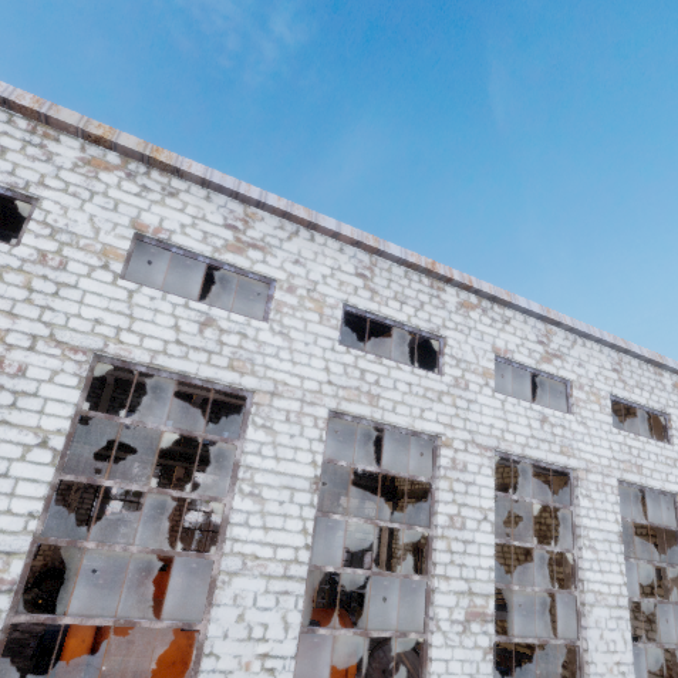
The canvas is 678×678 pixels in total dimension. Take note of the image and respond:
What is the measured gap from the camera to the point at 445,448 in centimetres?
1041

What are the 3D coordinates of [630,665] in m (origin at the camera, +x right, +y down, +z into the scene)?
(7.19, 8.08, 10.71)

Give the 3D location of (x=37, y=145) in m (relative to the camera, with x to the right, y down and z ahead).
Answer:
(-5.56, -3.53, 8.64)

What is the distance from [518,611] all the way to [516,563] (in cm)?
270

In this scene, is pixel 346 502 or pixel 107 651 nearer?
pixel 107 651

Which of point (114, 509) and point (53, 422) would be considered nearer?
point (53, 422)

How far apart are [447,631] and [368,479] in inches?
809

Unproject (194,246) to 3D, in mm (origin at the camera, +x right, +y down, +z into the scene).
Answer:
(-2925, -1835, 9329)

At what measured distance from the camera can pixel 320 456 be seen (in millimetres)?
9030

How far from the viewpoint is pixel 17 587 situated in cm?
651

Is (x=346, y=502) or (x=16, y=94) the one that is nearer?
(x=16, y=94)

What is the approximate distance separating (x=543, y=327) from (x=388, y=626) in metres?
18.2

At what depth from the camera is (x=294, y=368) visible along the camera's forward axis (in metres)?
9.42

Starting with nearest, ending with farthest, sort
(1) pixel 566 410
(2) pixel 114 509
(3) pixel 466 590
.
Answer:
1. (3) pixel 466 590
2. (1) pixel 566 410
3. (2) pixel 114 509

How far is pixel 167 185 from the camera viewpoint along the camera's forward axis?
951 centimetres

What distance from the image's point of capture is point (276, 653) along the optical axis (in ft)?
24.7

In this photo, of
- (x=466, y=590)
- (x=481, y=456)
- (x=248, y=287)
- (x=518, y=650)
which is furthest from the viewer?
(x=518, y=650)

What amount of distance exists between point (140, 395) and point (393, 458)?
16165 mm

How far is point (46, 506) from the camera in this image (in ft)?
22.9

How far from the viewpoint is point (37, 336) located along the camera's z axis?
7.59 metres

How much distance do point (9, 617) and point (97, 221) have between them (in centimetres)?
664

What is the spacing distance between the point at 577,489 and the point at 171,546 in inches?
792

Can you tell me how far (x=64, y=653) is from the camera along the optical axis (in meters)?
8.35
